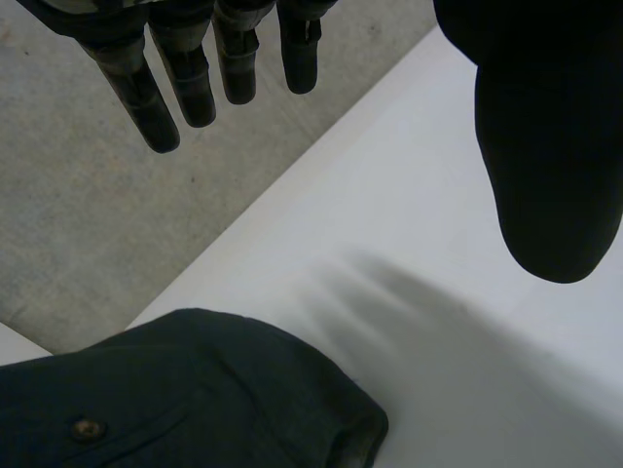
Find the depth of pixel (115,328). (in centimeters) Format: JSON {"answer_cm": 64.5}
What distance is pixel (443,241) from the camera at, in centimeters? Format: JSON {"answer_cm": 25.5}
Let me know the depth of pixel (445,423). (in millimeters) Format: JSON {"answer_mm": 165}
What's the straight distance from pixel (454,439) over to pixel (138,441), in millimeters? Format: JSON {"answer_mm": 156}
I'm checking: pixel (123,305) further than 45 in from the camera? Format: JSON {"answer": false}
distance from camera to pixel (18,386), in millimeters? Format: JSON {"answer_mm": 206}
